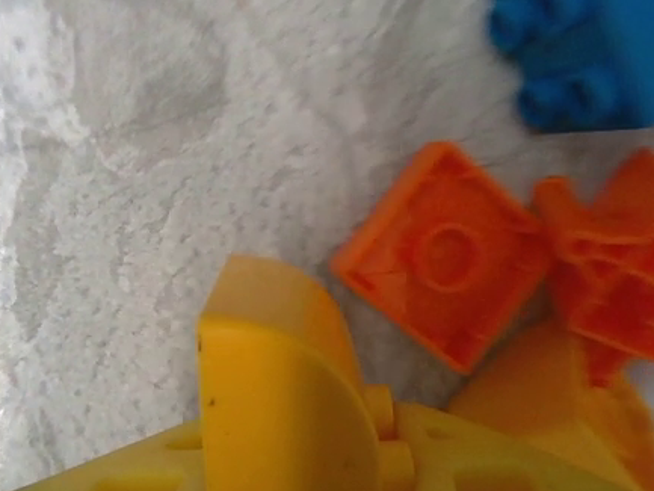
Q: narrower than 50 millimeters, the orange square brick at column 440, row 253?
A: Yes
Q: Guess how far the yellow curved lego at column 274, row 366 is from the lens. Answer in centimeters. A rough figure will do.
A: 6 centimeters
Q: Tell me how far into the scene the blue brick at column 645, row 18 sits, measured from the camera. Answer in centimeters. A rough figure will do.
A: 9 centimeters
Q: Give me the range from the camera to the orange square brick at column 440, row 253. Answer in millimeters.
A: 110 millimeters
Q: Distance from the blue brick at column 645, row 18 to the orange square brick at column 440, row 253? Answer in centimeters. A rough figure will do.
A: 5 centimeters
